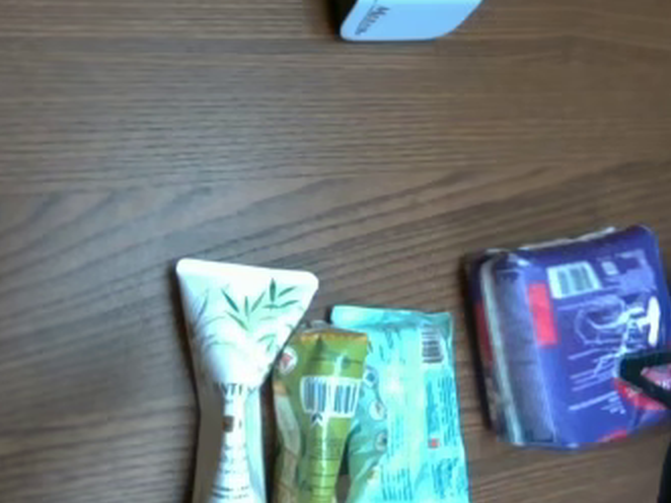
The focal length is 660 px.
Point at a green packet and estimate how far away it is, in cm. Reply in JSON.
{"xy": [408, 465], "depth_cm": 37.0}
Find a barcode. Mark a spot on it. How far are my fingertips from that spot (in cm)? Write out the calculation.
Where the fingertips would meet: at (298, 458), depth ≈ 9.5 cm
Barcode: at (331, 394), depth ≈ 34.3 cm
Ahead = object depth − fingertip depth = 34.3 − 9.5 = 24.8 cm
Right of the fingertips ≈ 1.5 cm
Down from the fingertips ≈ 5.4 cm
Distance = √(ahead² + right² + down²) = √(24.8² + 1.5² + 5.4²) = 25.4 cm
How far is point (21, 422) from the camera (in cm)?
34.2
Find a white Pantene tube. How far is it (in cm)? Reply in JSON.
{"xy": [246, 301], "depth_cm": 36.6}
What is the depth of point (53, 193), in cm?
36.3
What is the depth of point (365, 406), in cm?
35.8
